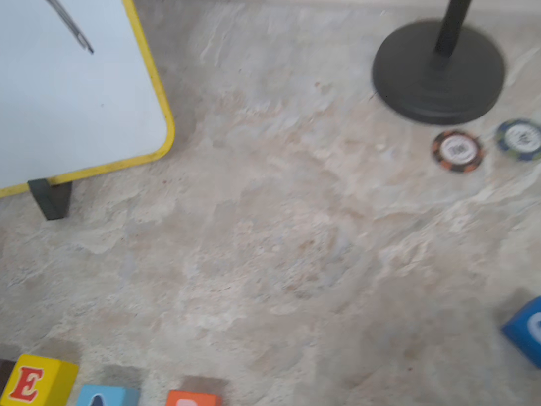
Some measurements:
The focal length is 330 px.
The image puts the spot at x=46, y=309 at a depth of 25.7 cm.
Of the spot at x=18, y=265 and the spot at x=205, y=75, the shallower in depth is the spot at x=18, y=265.
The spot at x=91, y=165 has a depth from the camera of 28.9 cm.
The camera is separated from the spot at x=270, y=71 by 35.9 cm.
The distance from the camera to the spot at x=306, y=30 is 38.3 cm.
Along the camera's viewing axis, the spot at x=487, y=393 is 18.1 cm out.
